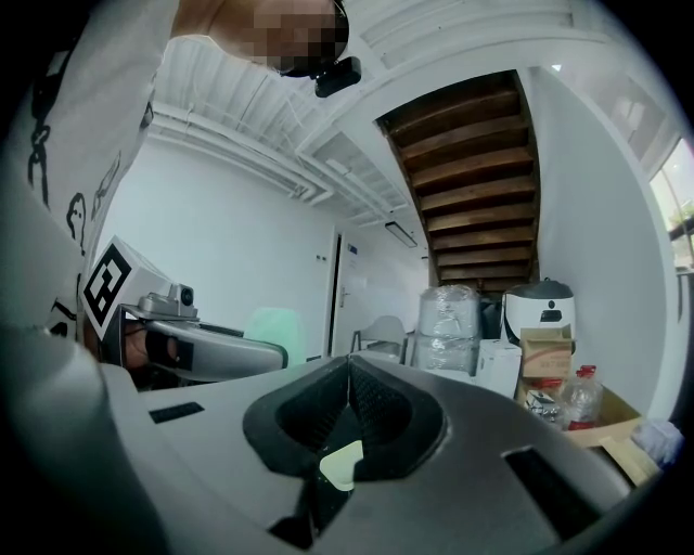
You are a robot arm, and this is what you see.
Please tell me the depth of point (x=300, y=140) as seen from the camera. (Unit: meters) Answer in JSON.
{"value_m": 1.48}
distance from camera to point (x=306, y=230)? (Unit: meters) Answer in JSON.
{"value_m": 2.23}
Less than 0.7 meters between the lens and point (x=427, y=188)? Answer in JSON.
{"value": false}
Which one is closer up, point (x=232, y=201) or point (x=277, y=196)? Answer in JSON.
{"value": "point (x=232, y=201)"}
